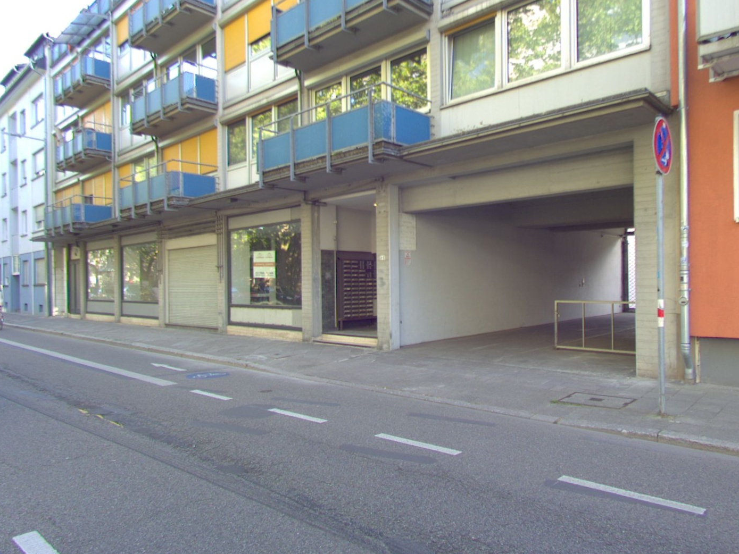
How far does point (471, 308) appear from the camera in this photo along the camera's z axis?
13.1 meters

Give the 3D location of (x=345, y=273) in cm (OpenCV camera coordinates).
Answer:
(-58, -8, 1323)

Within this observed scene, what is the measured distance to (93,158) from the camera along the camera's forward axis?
69.1 feet

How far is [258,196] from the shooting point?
1327 centimetres

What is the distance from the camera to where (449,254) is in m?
12.5

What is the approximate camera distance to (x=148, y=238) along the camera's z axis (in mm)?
19505

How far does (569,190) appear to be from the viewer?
8728 mm

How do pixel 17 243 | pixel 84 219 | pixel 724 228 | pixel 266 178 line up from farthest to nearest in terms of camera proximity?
1. pixel 17 243
2. pixel 84 219
3. pixel 266 178
4. pixel 724 228

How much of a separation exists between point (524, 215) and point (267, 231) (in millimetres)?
7103

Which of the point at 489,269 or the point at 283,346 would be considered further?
the point at 489,269

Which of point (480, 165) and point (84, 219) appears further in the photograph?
point (84, 219)

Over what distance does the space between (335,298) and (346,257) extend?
1.12m

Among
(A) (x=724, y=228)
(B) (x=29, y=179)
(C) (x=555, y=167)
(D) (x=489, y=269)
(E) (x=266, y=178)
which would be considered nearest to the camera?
(A) (x=724, y=228)

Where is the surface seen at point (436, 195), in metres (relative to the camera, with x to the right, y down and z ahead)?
(1.38, -1.59, 10.71)

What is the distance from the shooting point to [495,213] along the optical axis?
14.0m

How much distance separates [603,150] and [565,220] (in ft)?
17.8

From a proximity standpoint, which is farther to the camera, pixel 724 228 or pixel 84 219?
pixel 84 219

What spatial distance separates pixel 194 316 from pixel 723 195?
48.0 ft

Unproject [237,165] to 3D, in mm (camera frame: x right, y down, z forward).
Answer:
(-3716, -3064, 15168)

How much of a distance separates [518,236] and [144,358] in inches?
398

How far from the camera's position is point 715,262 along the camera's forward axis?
6.58 meters

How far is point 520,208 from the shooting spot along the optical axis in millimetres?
14440

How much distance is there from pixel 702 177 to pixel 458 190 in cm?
448
